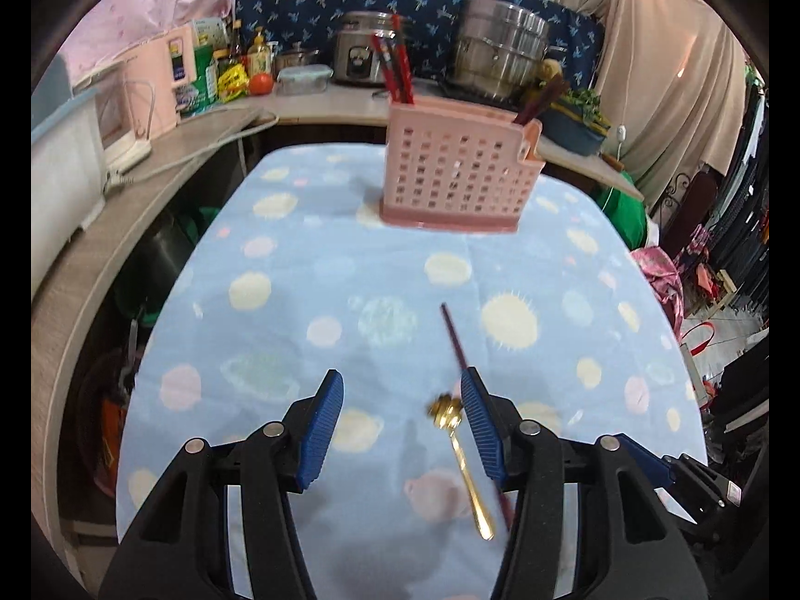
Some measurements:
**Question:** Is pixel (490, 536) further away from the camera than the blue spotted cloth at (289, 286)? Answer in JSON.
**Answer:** {"result": false}

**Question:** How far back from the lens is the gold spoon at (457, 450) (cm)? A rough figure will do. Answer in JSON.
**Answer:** {"result_cm": 19}

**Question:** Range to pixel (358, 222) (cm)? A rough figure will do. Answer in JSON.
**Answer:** {"result_cm": 33}

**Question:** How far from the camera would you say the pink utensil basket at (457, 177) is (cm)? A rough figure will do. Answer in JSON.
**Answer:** {"result_cm": 29}

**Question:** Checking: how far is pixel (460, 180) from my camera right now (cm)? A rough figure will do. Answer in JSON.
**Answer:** {"result_cm": 29}

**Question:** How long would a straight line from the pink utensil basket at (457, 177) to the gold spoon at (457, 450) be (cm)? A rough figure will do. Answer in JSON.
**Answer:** {"result_cm": 26}

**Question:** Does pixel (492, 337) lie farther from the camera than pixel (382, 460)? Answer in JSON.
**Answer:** {"result": true}

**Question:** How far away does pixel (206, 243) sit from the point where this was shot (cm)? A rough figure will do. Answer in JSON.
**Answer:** {"result_cm": 28}

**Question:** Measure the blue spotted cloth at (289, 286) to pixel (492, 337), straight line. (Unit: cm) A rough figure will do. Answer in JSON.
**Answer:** {"result_cm": 20}

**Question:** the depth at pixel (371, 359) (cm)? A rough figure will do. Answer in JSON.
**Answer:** {"result_cm": 23}

